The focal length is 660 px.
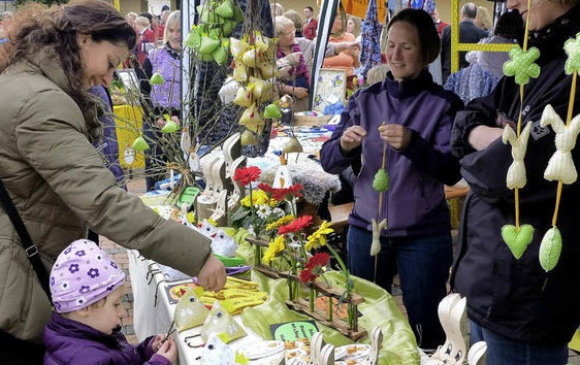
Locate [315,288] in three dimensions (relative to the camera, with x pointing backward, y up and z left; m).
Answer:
(-2.09, -0.34, -0.08)

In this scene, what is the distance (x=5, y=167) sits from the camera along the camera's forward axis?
179cm

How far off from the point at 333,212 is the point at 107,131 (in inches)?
73.8

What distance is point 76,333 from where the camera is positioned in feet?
5.87

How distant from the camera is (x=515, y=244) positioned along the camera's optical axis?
1131mm

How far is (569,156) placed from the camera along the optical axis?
1016 millimetres

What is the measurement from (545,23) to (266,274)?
1.35 metres

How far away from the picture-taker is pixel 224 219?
9.66 ft

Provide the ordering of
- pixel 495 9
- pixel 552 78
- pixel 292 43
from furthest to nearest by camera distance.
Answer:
pixel 292 43
pixel 495 9
pixel 552 78

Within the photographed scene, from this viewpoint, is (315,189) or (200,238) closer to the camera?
(200,238)

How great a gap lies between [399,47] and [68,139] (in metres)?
1.33

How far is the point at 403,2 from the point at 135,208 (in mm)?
4581

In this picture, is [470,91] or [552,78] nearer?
[552,78]

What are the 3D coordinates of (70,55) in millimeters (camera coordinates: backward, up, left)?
(-1888, 369, 634)

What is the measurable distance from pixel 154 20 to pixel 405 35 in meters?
9.56

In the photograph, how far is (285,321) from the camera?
2.12 metres

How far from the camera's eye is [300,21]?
27.8ft

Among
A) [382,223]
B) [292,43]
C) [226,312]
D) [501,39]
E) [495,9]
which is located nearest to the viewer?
[226,312]

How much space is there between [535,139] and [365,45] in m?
4.75

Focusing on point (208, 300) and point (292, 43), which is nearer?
point (208, 300)

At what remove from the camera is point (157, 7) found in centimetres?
1990

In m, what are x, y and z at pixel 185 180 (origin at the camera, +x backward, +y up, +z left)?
(-3.52, 0.01, 0.56)

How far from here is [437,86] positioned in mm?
2535
